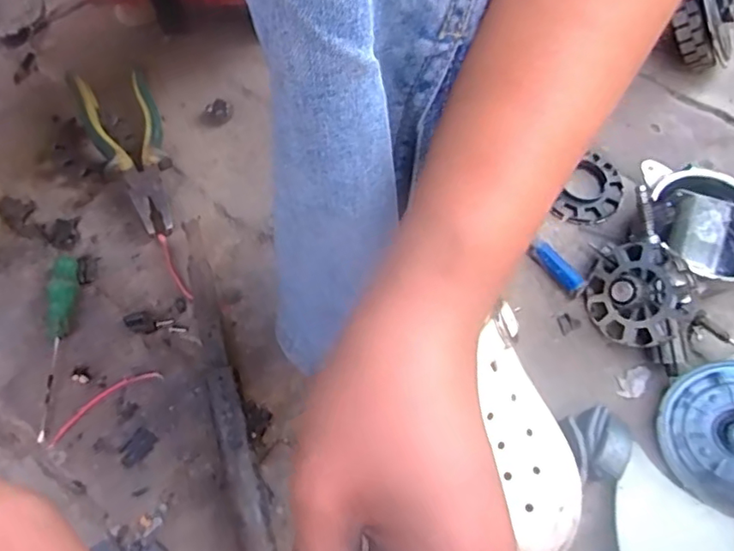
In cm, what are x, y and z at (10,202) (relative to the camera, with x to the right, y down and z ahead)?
(-32.6, -6.7, 50.1)

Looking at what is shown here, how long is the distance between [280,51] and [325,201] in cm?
5.9

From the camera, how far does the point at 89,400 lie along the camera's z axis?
0.423 meters

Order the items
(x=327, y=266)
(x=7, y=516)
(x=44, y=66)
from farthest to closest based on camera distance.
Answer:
(x=44, y=66)
(x=327, y=266)
(x=7, y=516)

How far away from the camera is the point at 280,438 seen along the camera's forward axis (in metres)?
0.419

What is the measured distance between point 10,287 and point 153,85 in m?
0.237

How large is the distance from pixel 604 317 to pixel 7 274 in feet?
1.635

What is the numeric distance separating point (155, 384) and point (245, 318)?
85 mm

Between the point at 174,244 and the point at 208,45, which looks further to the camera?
the point at 208,45

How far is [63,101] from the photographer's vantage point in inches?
21.67

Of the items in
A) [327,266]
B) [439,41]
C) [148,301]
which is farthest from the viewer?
[148,301]

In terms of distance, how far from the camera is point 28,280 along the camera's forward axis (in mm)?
471

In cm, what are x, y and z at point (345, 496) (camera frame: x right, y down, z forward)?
(-0.6, 6.3, 16.0)

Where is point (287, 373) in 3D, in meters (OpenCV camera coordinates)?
(-0.063, 0.077, 0.437)

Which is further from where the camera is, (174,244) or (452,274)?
(174,244)

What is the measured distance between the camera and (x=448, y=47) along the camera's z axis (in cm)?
21.0

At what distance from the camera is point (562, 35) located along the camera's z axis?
0.603 feet

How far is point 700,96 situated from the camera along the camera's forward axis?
0.561 metres

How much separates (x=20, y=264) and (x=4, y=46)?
0.275m

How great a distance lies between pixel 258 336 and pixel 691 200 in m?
0.365

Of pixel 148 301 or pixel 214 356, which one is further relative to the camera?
pixel 148 301

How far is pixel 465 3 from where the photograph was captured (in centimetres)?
19.9

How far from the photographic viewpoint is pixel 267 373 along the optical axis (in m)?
0.438
